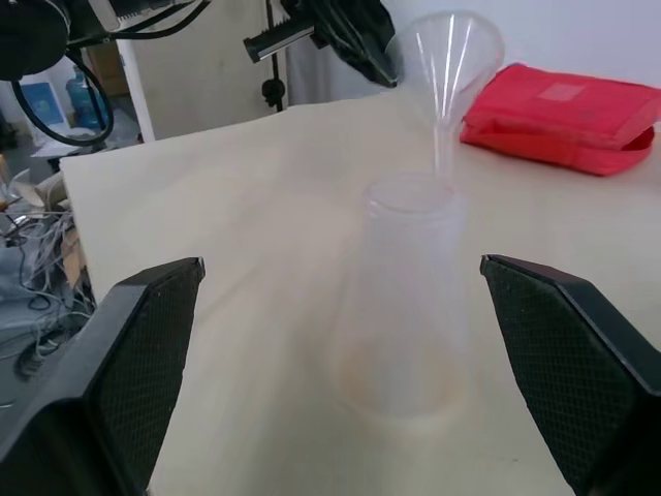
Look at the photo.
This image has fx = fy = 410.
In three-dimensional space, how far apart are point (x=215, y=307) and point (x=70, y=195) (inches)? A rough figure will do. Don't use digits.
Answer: twelve inches
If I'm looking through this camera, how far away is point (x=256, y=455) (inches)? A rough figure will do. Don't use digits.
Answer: nine inches
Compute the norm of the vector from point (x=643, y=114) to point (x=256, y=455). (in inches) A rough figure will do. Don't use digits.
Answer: twenty-three inches
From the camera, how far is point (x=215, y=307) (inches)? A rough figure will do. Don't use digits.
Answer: thirteen inches
